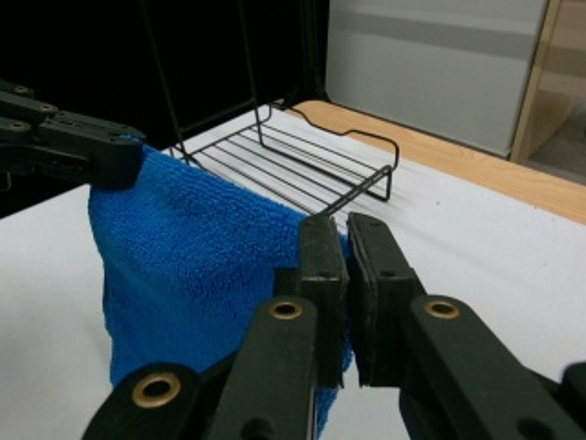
### How long would a straight line from the blue cloth @ (182, 266) to point (46, 393) be (cm)? Just the number.
19.0

### Depth of the blue cloth @ (182, 266) from the viewer (cm)? Just the number.
16.1

### Find the real distance, not the image one, between point (396, 281) and point (61, 360). [cm] Just the number.
30.1

### distance camera point (46, 393)
[cm] Just the number.
27.0

